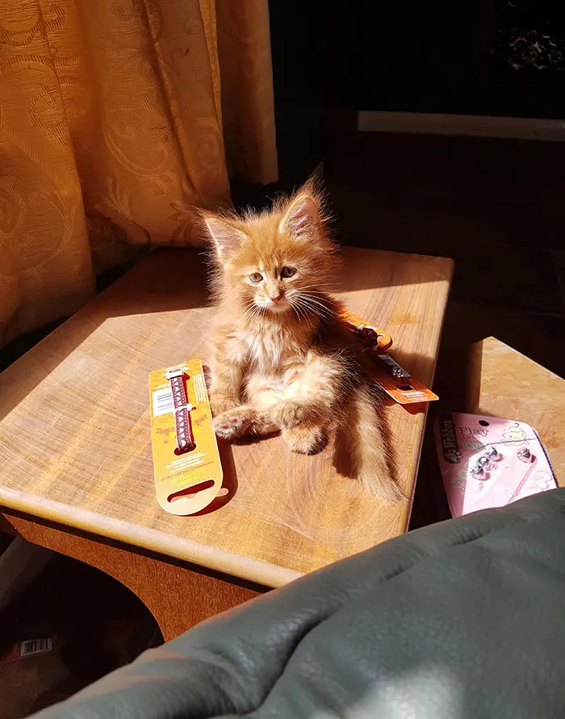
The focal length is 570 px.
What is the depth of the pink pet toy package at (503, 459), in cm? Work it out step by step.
Endpoints: (440, 472), (544, 447)
Real size ≈ 15.5 cm
Apparent size = sqrt((544 - 440)^2 + (472 - 447)^2) = 107 px
Depth = focal length * real size / apparent size = 570 * 15.5 / 107 = 82.6 cm
